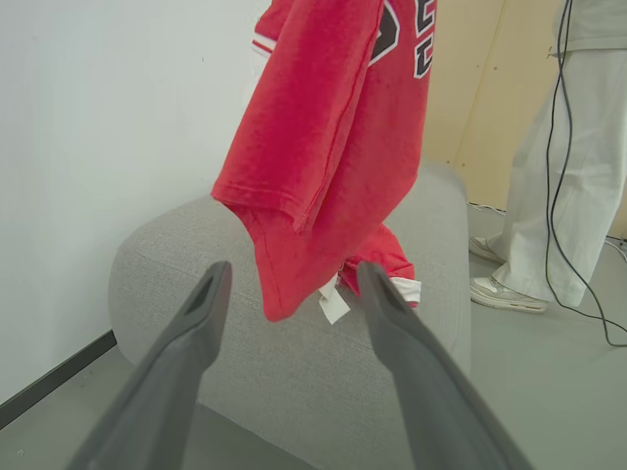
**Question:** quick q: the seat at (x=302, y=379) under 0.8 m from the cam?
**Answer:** yes

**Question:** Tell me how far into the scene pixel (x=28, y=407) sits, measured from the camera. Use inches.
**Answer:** 20.7

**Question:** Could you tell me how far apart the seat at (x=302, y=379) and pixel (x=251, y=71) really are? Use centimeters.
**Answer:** 73.2

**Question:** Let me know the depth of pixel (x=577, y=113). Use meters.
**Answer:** 0.795

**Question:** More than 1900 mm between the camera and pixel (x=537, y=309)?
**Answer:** no

